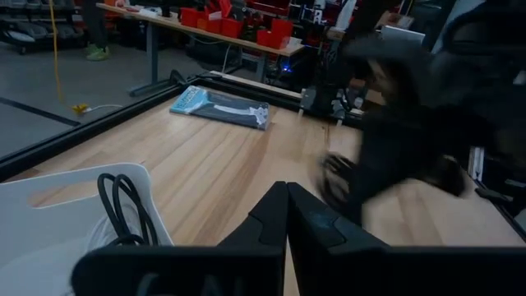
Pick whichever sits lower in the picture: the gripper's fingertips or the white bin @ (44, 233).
the white bin @ (44, 233)
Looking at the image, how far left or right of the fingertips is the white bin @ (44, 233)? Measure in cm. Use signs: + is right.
-22.4
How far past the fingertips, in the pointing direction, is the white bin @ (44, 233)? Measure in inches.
4.5
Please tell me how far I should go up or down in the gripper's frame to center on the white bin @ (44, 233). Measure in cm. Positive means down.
10.7
